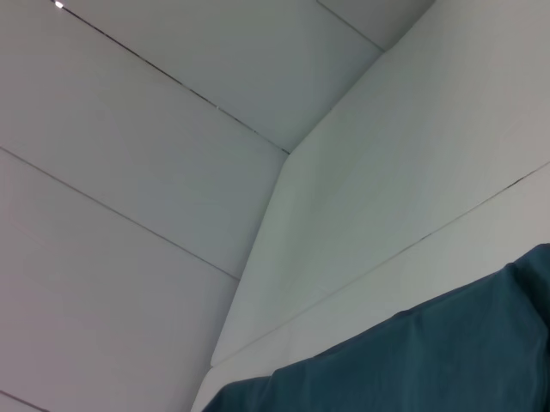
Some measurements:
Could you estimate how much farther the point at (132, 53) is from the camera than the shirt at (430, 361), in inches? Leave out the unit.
33.0
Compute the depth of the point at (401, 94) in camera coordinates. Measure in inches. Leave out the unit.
33.6
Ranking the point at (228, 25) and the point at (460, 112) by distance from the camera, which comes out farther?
point at (228, 25)
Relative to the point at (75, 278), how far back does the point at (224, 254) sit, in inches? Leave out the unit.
7.2
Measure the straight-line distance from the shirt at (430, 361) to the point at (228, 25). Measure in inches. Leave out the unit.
36.5
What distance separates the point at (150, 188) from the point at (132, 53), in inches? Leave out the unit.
14.0
